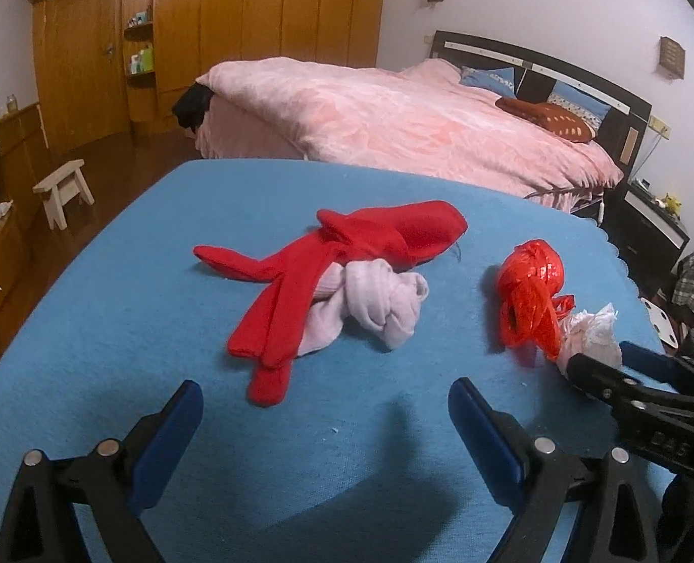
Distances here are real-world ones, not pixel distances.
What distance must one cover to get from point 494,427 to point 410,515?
61mm

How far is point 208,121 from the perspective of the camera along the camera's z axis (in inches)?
47.17

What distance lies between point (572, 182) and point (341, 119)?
863 mm

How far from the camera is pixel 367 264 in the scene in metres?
0.15

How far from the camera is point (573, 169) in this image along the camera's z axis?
2.619 feet

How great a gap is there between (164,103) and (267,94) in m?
2.31

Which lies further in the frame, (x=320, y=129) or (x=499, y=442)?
(x=320, y=129)

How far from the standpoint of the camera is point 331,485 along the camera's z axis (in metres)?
0.11

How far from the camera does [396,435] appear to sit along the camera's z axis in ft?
0.42

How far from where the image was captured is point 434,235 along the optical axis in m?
0.21

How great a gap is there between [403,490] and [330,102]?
0.55 m

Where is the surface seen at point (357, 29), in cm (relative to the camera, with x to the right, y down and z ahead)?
(17.3, -267.4, 246.4)

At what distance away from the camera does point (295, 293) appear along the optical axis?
0.454 feet

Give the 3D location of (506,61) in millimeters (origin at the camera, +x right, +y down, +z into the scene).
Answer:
(1240, -1663, 1666)

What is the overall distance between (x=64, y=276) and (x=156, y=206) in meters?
0.11

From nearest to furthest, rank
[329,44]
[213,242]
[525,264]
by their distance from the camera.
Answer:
[525,264], [213,242], [329,44]

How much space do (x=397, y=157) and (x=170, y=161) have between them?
5.952 ft

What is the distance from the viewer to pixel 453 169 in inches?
20.24

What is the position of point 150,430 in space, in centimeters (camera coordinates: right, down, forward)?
(-5.6, 4.3, 6.8)

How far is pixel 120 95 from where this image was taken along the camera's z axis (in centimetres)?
198.6

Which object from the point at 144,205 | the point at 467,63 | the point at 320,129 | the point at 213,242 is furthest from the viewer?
the point at 467,63

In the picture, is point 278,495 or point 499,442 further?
point 278,495

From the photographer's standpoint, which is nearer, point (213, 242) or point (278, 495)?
point (278, 495)
